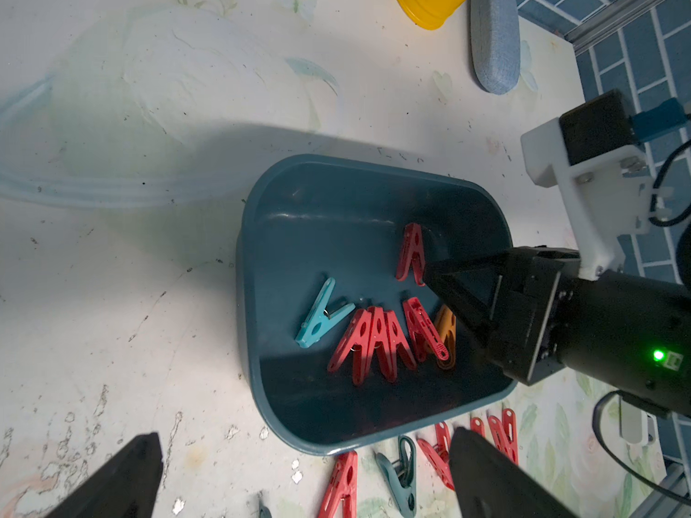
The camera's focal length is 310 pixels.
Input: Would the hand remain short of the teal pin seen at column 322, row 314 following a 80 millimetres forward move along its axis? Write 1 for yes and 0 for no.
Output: 1
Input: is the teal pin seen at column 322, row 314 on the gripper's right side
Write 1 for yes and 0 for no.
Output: 1
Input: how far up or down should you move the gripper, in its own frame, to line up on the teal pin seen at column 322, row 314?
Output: down 56 millimetres
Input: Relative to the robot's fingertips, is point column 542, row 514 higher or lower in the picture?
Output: lower
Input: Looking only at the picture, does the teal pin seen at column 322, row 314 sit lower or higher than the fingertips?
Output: higher
